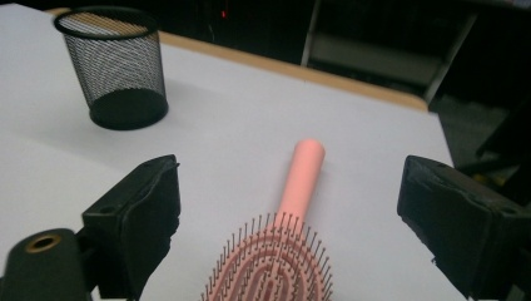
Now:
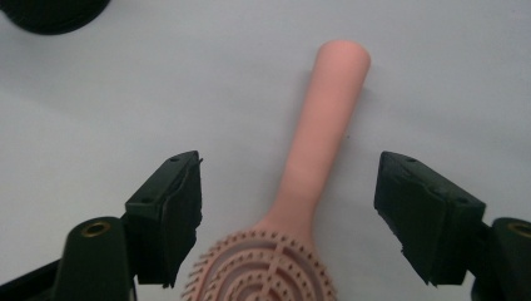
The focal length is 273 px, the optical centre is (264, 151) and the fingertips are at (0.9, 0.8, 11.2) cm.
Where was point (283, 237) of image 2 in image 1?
[286, 231]
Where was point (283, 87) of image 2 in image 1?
[273, 167]
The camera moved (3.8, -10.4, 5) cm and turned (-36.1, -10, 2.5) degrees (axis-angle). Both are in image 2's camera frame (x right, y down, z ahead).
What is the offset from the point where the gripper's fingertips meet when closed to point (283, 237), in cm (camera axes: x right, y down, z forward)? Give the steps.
Same point in image 1: (286, 231)
Lens distortion: small
Corrected for the turn = (286, 231) rotated by (36.1, 10, -2.5) degrees = (337, 50)
Parallax in y = 50 − 237 = -187 px
Pixels from centre = 50 − 151 = -101 px
Depth = (focal length × move down − pixels from centre × move ahead) / parallax = (273 × (-10.4) − (-101) × 5) / (-187) = (-2839.2 − (-505)) / (-187) = -2334.2 / (-187) = 12.5 cm
Right of the camera = (x − centre x) × depth / focal length = (283 − 264) × 12.5 / 273 = 0.9 cm
Down from the camera = (y − centre y) × depth / focal length = (237 − 151) × 12.5 / 273 = 3.9 cm
From the fingertips = (right, down, depth) − fingertips = (0.9, 3.9, 12.5) − (0.9, 0.8, 11.2) = (0.0, 3.1, 1.3) cm
Between the fingers? no
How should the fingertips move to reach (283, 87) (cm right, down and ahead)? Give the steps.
Same point in image 1: (273, 167)
Lens distortion: small
Corrected for the turn = (273, 167) rotated by (36.1, 10, -2.5) degrees = (326, -29)
Parallax in y = -29 − 87 = -116 px
Pixels from centre = -29 − 151 = -180 px
Depth = (focal length × move down − pixels from centre × move ahead) / parallax = (273 × (-10.4) − (-180) × 5) / (-116) = (-2839.2 − (-900)) / (-116) = -1939.2 / (-116) = 16.7 cm
Right of the camera = (x − centre x) × depth / focal length = (283 − 264) × 16.7 / 273 = 1.2 cm
Down from the camera = (y − centre y) × depth / focal length = (87 − 151) × 16.7 / 273 = -3.9 cm
From the fingertips = (right, down, depth) − fingertips = (1.2, -3.9, 16.7) − (0.9, 0.8, 11.2) = (0.3, -4.7, 5.5) cm
Between the fingers? no
